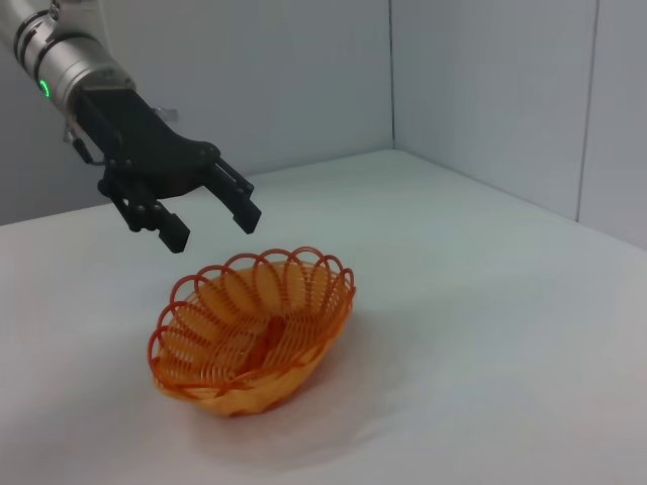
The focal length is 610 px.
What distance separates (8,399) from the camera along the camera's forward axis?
434mm

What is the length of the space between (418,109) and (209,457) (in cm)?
63.0

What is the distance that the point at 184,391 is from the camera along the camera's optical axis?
36.9 centimetres

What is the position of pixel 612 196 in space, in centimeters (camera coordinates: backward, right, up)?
(-58.5, 26.7, 4.5)

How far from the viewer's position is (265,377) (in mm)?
365

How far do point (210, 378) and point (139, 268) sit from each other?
0.230 meters

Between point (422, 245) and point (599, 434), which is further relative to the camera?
point (422, 245)

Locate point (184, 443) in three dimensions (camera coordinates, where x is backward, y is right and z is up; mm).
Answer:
(-377, -89, -122)

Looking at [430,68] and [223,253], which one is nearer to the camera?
[223,253]

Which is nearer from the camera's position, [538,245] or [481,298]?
[481,298]

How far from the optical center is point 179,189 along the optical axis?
17.58 inches

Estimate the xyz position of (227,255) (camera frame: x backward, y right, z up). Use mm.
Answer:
(-635, -106, -11)

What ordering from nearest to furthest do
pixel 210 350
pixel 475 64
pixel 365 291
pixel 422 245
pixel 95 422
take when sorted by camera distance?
pixel 95 422
pixel 210 350
pixel 365 291
pixel 422 245
pixel 475 64

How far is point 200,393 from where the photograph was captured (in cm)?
36.6

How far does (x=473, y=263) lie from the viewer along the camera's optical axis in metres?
0.571

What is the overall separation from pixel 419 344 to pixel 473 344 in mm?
39

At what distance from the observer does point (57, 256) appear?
0.671 meters

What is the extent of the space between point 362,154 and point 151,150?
555 millimetres

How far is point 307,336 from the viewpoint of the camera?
1.528 ft

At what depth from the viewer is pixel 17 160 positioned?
95.5cm

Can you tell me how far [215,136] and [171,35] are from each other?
141 millimetres

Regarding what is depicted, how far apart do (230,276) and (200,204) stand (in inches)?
12.13

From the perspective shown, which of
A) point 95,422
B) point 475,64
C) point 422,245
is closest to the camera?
point 95,422
